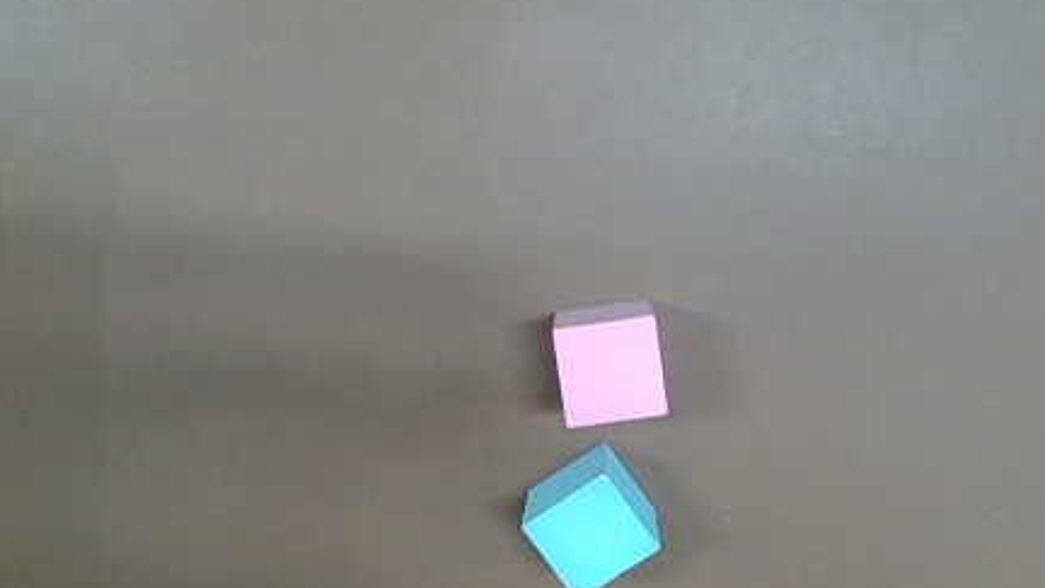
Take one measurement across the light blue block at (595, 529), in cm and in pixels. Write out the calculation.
Real size ≈ 7.3 cm
Endpoints: (555, 472), (623, 569)
Size in pixels = √((623 − 555)² + (569 − 472)²) = 118 px
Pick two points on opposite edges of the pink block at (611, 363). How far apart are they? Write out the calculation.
Real size ≈ 5.7 cm
Endpoints: (560, 370), (658, 357)
Size in pixels = √((658 − 560)² + (370 − 357)²) = 99 px
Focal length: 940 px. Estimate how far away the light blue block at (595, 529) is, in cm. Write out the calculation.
Depth = focal length × real size ÷ size in pixels = 940 × 7.3 ÷ 118 = 58.2 cm
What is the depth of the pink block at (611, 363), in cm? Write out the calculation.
Depth = focal length × real size ÷ size in pixels = 940 × 5.7 ÷ 99 = 54.1 cm
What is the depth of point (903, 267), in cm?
59.1
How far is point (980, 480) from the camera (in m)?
0.610
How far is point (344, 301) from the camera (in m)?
0.599
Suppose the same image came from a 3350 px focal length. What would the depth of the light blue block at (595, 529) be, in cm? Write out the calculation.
Depth = focal length × real size ÷ size in pixels = 3350 × 7.3 ÷ 118 = 207.2 cm
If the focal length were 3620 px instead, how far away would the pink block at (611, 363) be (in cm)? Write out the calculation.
Depth = focal length × real size ÷ size in pixels = 3620 × 5.7 ÷ 99 = 208.4 cm
